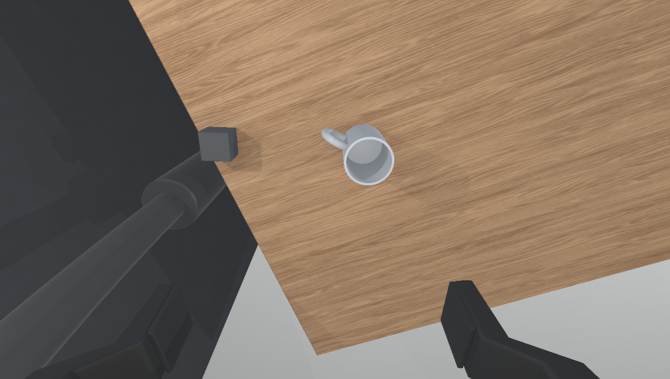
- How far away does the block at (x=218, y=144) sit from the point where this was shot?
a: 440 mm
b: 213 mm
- a
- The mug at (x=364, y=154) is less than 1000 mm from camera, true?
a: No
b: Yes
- b
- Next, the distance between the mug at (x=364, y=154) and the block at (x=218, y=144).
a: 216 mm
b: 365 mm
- a
